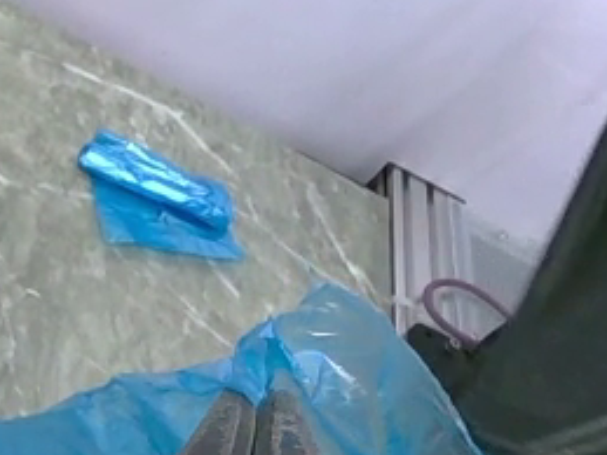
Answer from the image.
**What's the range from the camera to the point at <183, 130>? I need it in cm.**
75.0cm

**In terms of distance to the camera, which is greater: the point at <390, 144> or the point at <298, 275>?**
the point at <390, 144>

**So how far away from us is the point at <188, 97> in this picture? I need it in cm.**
78.4cm

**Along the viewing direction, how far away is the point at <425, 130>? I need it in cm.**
85.8cm

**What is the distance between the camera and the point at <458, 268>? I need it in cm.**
84.6cm

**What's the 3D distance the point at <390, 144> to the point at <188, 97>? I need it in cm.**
20.0cm

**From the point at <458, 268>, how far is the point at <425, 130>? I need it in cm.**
13.1cm

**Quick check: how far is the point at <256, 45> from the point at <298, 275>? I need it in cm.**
21.0cm

